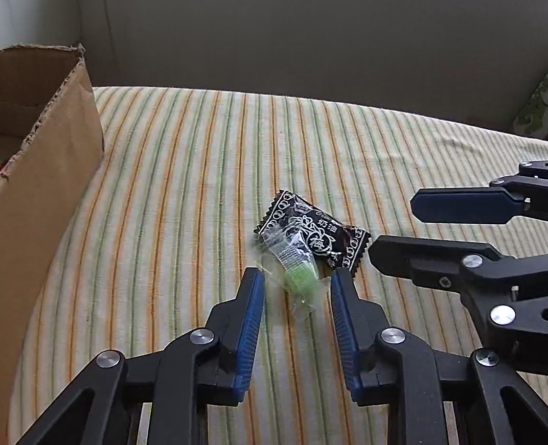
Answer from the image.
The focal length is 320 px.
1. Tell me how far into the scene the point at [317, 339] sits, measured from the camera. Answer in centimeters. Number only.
12.6
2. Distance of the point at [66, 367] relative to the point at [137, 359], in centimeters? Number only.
6.0
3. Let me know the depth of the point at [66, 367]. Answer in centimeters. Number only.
10.0
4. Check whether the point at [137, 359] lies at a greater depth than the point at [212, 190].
No
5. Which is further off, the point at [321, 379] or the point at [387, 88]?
point at [387, 88]
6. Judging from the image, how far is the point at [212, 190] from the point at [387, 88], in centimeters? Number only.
59.0
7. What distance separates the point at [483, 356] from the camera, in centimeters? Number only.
6.3
